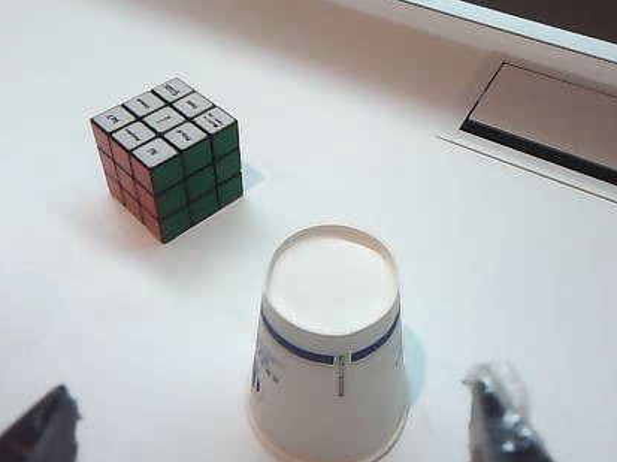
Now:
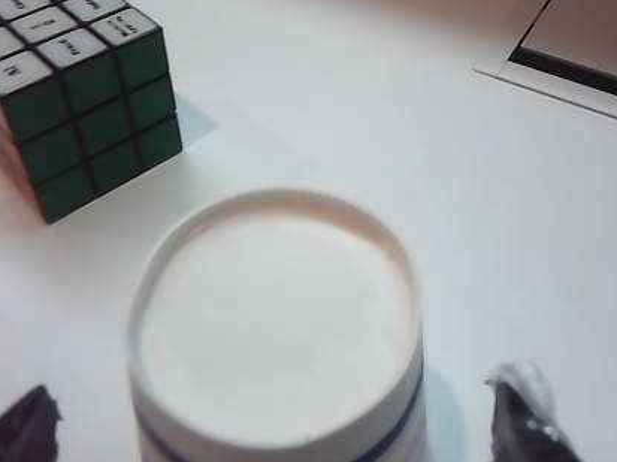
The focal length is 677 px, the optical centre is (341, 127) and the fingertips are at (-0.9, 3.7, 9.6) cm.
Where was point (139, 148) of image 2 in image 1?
[218, 195]
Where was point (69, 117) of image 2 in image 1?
[183, 178]
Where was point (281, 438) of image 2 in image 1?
[339, 331]
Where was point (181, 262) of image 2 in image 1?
[281, 263]
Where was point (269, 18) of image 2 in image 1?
[292, 97]
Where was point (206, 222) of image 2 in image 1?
[291, 243]
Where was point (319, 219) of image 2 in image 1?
[350, 241]
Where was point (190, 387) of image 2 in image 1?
[296, 311]
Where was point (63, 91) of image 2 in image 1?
[182, 163]
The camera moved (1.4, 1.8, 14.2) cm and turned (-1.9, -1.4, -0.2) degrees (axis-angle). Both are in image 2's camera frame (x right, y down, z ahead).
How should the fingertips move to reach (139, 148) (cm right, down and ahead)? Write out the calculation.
Same point in image 1: (218, 195)
Lens distortion: small
With the camera's turn undone = (218, 195) rotated by (1.9, 1.4, 0.2) degrees = (235, 172)
Shift in x = 235 - 139 = 96 px
Pixels from centre = 235 - 341 = -106 px
Depth = (focal length * move right - pixels from centre * move ahead) / shift = (677 * 1.4 - (-106) * 14.2) / 96 = (947.8 - (-1505.2)) / 96 = 2453 / 96 = 25.6 cm
Right of the camera = (x - centre x) * depth / focal length = (139 - 341) * 25.6 / 677 = -7.6 cm
Down from the camera = (y - centre y) * depth / focal length = (148 - 127) * 25.6 / 677 = 0.8 cm
Offset = (right, down, depth) - fingertips = (-7.6, 0.8, 25.6) - (-0.9, 3.7, 9.6) = (-6.7, -2.9, 16.0) cm
Would the fingertips close on that exact spot? no
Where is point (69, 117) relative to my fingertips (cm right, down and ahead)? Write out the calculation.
Same point in image 1: (183, 178)
Lens distortion: small
With the camera's turn undone = (183, 178) rotated by (1.9, 1.4, 0.2) degrees = (200, 155)
Shift in x = 200 - 69 = 131 px
Pixels from centre = 200 - 341 = -141 px
Depth = (focal length * move right - pixels from centre * move ahead) / shift = (677 * 1.4 - (-141) * 14.2) / 131 = (947.8 - (-2002.2)) / 131 = 2950 / 131 = 22.5 cm
Right of the camera = (x - centre x) * depth / focal length = (69 - 341) * 22.5 / 677 = -9.0 cm
Down from the camera = (y - centre y) * depth / focal length = (117 - 127) * 22.5 / 677 = -0.3 cm
Offset = (right, down, depth) - fingertips = (-9.0, -0.3, 22.5) - (-0.9, 3.7, 9.6) = (-8.1, -4.0, 12.9) cm
Would the fingertips close on that exact spot? no
